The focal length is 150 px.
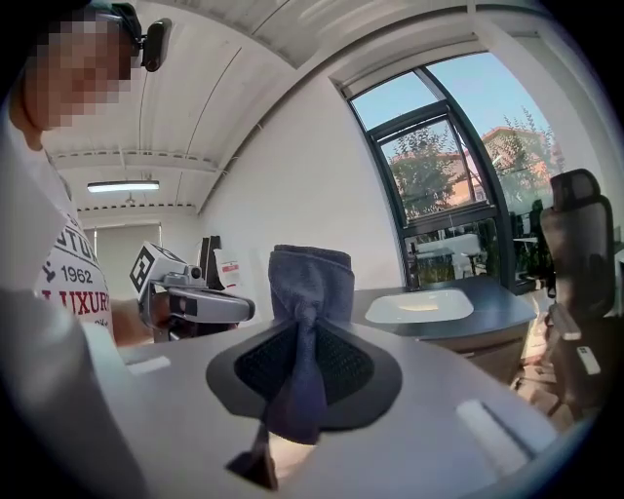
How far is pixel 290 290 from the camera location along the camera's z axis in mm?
107

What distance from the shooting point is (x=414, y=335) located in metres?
0.361

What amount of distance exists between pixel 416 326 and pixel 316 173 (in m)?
1.167

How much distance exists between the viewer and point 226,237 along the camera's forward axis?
2.361m

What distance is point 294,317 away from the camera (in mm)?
101

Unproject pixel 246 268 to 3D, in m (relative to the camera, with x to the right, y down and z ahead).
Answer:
(-0.901, 0.323, 2.008)

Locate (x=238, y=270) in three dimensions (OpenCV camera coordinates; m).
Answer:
(-0.835, 0.289, 1.634)

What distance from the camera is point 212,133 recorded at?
149.6 centimetres

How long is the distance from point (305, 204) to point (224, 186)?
1931mm

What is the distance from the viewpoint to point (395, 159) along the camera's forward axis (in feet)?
3.368

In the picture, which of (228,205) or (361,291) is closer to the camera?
(361,291)

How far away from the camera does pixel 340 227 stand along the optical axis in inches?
40.98

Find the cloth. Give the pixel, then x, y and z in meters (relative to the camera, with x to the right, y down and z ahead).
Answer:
(310,284), at (0.001, 0.028, 0.107)

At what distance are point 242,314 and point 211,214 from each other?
3.477 metres

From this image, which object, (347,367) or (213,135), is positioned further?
(213,135)

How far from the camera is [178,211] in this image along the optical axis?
2.936m

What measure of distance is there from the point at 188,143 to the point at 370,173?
7.951ft

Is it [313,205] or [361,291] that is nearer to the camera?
[361,291]
